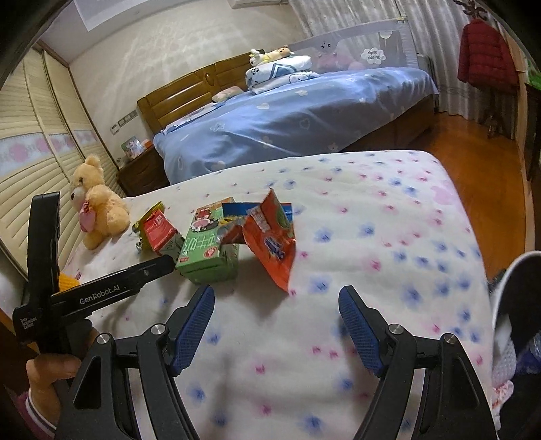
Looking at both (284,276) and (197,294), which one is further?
(284,276)

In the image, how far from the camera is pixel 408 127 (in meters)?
0.925

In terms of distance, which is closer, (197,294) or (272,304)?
(197,294)

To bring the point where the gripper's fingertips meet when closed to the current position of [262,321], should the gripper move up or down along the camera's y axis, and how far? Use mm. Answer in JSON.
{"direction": "down", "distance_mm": 27}

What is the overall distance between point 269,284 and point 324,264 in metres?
0.046

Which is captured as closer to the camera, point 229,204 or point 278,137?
point 229,204

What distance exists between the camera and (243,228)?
13.6 centimetres

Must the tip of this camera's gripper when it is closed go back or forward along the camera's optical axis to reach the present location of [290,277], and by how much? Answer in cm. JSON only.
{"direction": "forward", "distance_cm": 3.0}

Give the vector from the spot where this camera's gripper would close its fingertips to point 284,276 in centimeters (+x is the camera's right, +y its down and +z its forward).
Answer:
(0.6, -0.3, 2.8)

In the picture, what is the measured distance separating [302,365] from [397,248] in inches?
4.25

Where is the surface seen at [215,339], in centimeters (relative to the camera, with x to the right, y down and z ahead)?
(-4.5, 8.2, 14.0)

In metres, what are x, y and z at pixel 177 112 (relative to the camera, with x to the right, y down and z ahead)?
(-1.126, -1.385, 1.925)

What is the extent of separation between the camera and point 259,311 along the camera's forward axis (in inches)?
5.83

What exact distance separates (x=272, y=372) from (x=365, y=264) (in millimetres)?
99

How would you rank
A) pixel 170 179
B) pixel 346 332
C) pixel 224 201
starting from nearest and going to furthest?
pixel 346 332 → pixel 224 201 → pixel 170 179

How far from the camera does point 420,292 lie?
0.363ft

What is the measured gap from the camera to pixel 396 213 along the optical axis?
16.4 centimetres

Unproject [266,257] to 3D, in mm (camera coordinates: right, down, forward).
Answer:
(-6, 18, 147)

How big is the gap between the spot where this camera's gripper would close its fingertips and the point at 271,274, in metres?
0.016

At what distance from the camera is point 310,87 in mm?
603

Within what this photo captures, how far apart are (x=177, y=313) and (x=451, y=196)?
24.3 centimetres

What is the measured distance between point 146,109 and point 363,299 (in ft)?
8.602

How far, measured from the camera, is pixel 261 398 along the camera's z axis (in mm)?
100

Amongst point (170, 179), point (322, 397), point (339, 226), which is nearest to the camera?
point (322, 397)

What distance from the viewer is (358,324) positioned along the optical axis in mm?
86

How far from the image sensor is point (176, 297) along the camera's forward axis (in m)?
0.186

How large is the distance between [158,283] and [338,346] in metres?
0.201
